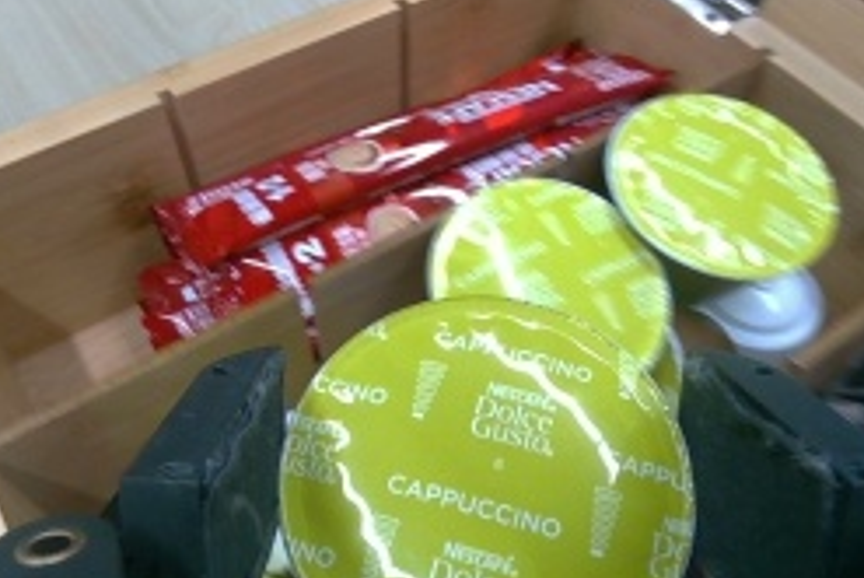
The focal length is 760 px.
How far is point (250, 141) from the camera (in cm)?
21.1
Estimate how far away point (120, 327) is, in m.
0.229
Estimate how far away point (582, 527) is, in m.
0.078
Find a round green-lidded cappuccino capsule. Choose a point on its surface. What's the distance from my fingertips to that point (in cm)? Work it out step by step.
Where the fingertips would meet: at (475, 394), depth ≈ 11.2 cm
Round green-lidded cappuccino capsule: at (480, 499), depth ≈ 7.9 cm
Ahead = object depth - fingertip depth = 7.9 - 11.2 = -3.3 cm
Right of the fingertips ≈ -0.2 cm
Down from the fingertips ≈ 0.9 cm
Total distance = √(ahead² + right² + down²) = √((-3.3)² + (-0.2)² + 0.9²) = 3.4 cm
